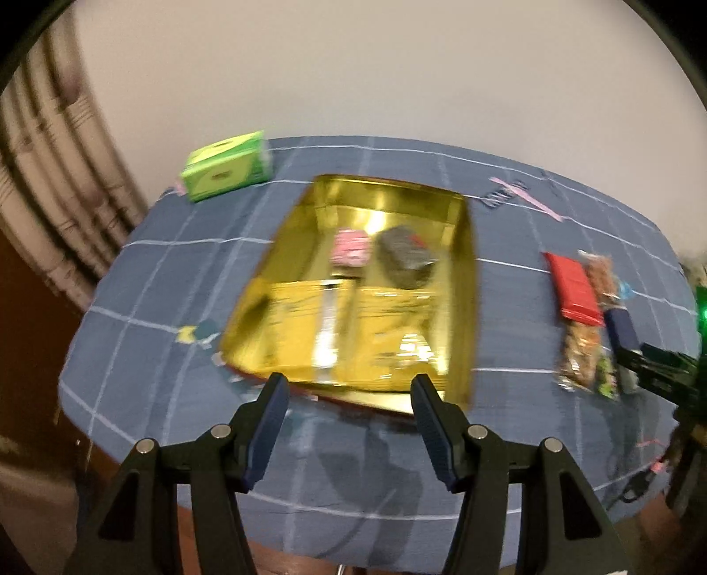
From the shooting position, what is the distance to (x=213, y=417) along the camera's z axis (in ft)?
0.640

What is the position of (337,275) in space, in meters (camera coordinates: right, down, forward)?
(-0.011, -0.029, 0.268)

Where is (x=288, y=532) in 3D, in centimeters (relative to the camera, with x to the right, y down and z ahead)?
(-4.5, 16.8, 14.5)

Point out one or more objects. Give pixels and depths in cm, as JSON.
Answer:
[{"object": "gold tin", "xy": [460, 283], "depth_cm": 24.5}, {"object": "toffee tin", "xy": [464, 309], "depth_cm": 21.4}]

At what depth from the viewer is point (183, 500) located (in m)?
0.152

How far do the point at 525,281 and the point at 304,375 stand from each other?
25.1 cm

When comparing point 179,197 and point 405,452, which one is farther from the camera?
point 179,197

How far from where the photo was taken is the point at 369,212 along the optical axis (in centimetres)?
31.6

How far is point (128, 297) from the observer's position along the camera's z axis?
27.1 cm

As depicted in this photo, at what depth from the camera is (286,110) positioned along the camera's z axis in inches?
16.47

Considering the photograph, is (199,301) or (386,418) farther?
(199,301)

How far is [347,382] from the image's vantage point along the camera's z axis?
200 mm

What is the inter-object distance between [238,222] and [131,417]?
0.877 feet

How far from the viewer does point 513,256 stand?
27.7 cm

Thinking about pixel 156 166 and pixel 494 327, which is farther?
pixel 156 166

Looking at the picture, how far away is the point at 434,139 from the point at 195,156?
1.384 ft

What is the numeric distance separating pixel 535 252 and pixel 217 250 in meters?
0.394

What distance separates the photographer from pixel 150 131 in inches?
17.52
